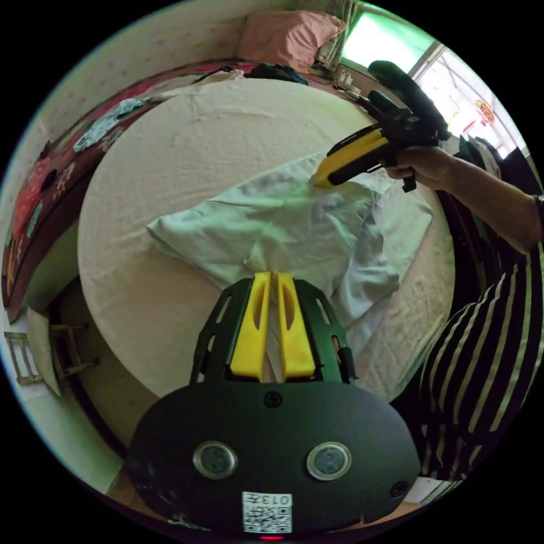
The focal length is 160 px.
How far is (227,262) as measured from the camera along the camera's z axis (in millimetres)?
158

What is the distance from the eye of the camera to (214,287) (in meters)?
0.148

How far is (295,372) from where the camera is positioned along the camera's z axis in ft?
0.199

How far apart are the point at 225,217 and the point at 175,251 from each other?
0.199 ft

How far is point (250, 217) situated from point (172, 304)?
4.69 inches

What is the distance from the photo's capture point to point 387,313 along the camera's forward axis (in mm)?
185

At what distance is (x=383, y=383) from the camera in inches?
6.57

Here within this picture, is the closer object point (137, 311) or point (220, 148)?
point (137, 311)

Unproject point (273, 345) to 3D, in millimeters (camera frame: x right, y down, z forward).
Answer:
(-2, 67, 147)

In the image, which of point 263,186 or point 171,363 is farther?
point 263,186

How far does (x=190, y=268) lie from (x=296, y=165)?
19.6cm

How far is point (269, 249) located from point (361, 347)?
15.1 centimetres

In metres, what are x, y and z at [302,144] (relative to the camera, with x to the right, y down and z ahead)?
(0.046, -0.220, 0.210)

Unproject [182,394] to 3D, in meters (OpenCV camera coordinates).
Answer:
(-0.035, 0.044, 0.043)

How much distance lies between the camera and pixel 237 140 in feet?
0.603

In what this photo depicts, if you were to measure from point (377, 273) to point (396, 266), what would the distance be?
0.199 ft

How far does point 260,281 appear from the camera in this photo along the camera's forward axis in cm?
11.0

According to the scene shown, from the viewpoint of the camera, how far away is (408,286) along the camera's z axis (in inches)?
8.08

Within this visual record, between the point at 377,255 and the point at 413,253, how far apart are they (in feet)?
0.357

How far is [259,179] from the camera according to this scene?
17.8 cm
